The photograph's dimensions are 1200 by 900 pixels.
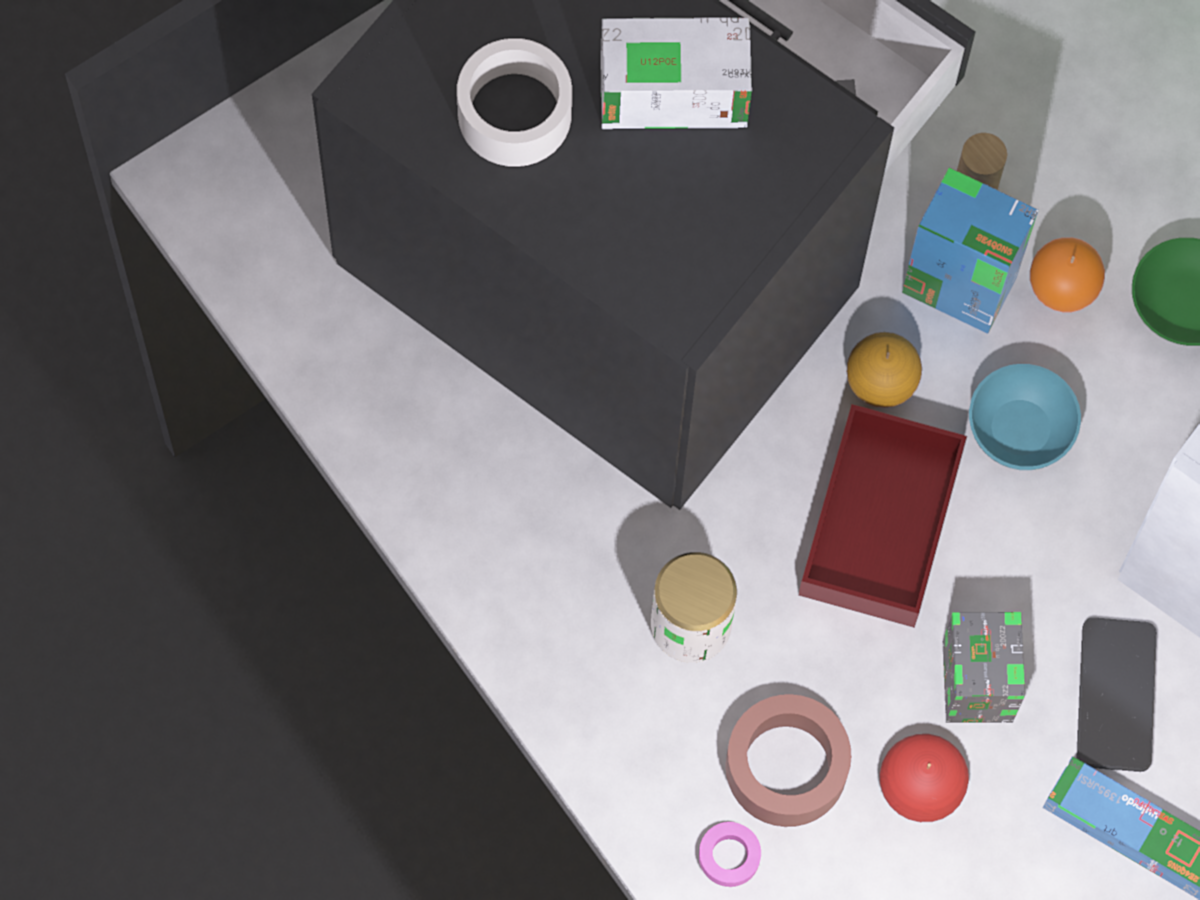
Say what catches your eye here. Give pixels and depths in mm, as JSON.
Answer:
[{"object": "can", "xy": [693, 607], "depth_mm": 3426}, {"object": "phone", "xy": [1116, 694], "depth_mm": 3513}]

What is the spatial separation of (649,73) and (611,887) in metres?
1.331

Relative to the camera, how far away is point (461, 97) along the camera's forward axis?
324.5cm

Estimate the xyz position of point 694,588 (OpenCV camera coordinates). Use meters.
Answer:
(0.084, 0.123, 3.432)

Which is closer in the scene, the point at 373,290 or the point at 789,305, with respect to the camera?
the point at 789,305

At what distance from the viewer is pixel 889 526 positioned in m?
3.567

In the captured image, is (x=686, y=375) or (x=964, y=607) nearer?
(x=686, y=375)

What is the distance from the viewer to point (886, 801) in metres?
3.451

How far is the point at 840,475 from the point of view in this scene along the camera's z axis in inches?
141.04

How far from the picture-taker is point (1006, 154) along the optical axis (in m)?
3.606

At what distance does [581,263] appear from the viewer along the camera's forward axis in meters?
3.250

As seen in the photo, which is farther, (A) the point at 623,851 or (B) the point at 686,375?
(A) the point at 623,851

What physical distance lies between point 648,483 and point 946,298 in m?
0.332

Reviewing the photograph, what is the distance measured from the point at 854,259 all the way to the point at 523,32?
0.411 m

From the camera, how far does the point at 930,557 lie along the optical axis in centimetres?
351.4

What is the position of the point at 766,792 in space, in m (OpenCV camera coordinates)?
(0.148, 0.305, 3.436)

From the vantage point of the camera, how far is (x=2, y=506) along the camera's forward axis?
4.420m

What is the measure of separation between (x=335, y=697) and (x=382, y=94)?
121.2 cm
